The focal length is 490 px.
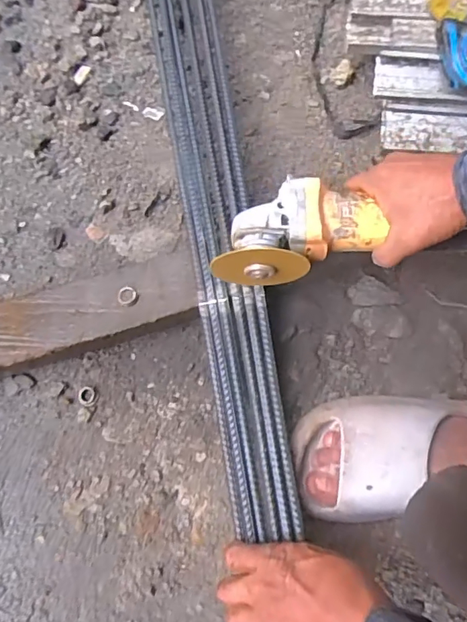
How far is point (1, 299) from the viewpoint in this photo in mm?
602

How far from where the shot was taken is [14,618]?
51.6 cm

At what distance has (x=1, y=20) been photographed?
0.706m

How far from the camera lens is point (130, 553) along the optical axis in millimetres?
529

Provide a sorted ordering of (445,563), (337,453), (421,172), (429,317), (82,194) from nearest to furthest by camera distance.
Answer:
(445,563)
(421,172)
(337,453)
(429,317)
(82,194)

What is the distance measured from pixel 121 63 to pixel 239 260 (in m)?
0.429

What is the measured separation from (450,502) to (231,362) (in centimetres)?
26.0

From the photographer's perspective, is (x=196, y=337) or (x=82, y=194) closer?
(x=196, y=337)

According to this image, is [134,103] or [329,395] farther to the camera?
[134,103]

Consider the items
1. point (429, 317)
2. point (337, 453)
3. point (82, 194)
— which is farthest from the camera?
point (82, 194)

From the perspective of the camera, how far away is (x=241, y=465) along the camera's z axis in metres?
0.475

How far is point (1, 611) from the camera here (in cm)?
51.7

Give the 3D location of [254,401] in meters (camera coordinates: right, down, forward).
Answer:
(0.022, 0.092, 0.495)

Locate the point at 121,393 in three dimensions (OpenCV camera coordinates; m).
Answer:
(-0.130, 0.095, 0.563)

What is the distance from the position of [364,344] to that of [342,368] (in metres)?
0.038

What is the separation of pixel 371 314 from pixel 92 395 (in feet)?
1.112

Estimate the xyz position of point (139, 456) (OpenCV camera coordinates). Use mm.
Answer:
(-106, 163, 544)

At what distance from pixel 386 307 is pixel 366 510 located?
0.225 meters

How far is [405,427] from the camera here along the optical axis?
0.478 meters

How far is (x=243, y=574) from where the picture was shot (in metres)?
0.433

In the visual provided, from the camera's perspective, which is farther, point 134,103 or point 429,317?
point 134,103

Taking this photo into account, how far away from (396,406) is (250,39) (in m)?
0.545

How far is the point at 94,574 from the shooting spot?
0.527 m
